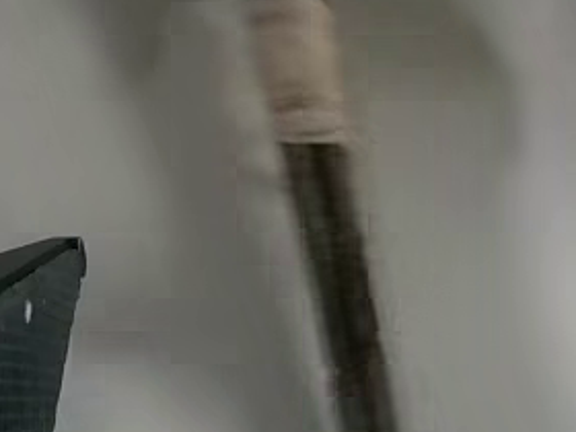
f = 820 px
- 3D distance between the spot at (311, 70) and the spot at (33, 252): 5 cm.
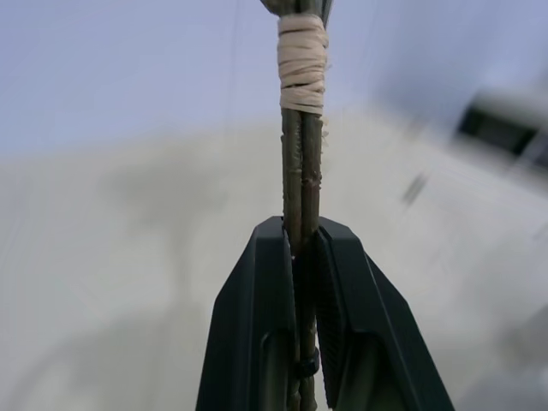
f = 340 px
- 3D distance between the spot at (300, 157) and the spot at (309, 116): 1 cm.
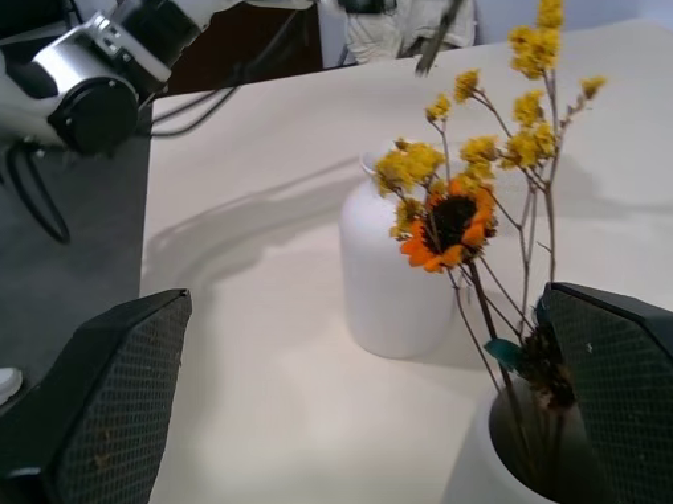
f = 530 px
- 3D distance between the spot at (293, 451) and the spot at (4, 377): 112 cm.
